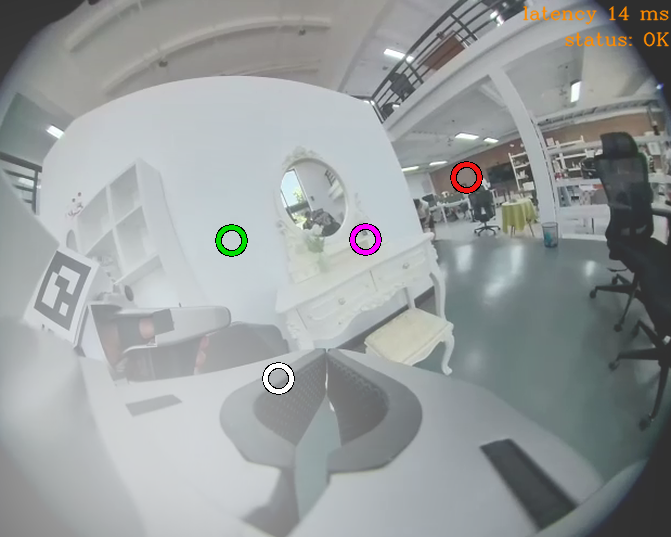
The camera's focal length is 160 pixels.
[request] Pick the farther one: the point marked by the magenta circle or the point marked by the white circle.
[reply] The point marked by the magenta circle is further away.
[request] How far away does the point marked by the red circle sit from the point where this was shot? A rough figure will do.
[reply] Depth: 390 centimeters.
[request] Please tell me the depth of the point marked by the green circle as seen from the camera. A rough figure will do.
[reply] Maybe 93 centimeters.
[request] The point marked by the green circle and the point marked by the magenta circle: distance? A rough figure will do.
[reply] My estimate is 88 centimeters.
